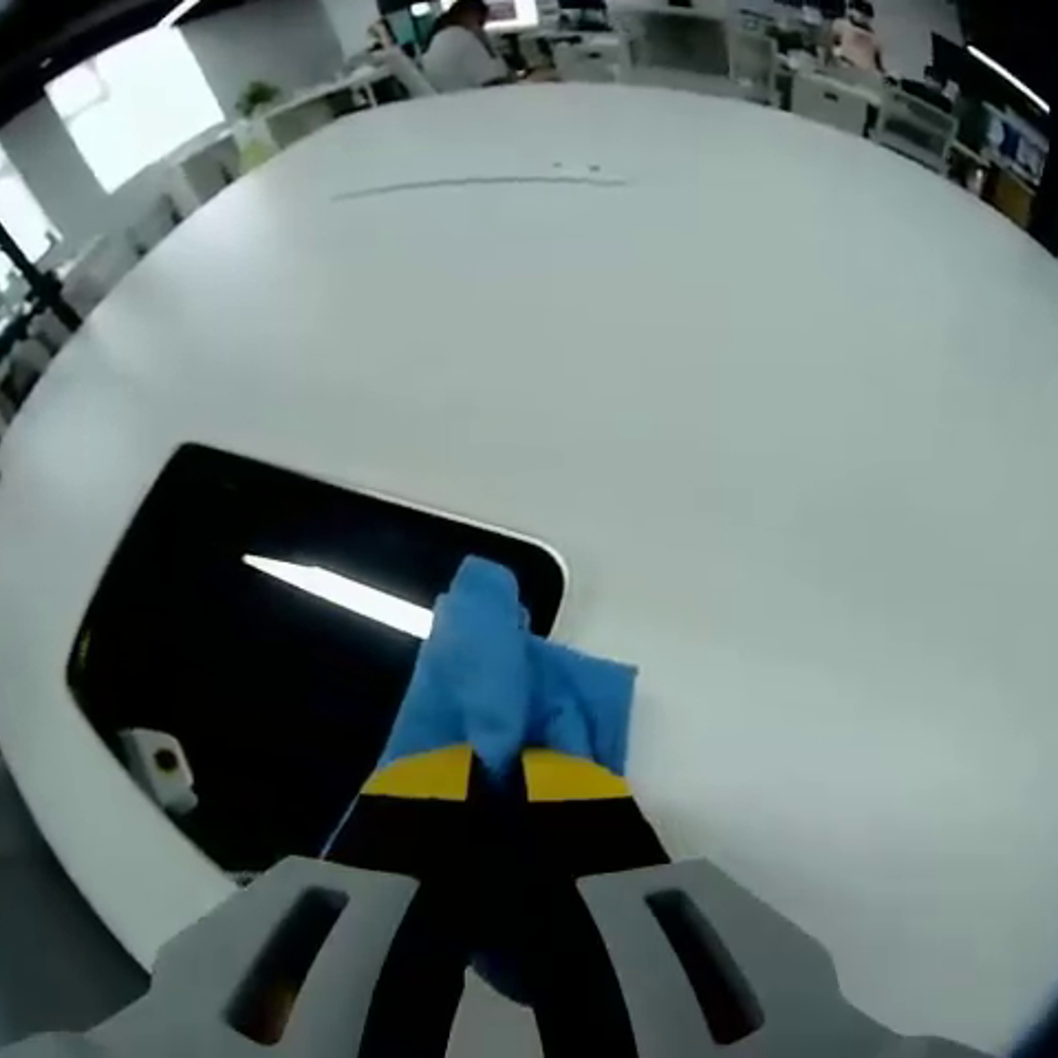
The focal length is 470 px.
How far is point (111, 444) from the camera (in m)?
0.26
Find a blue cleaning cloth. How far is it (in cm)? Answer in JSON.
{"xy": [499, 688], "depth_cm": 10.9}
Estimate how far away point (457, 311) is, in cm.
22.8
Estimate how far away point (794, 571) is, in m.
0.14
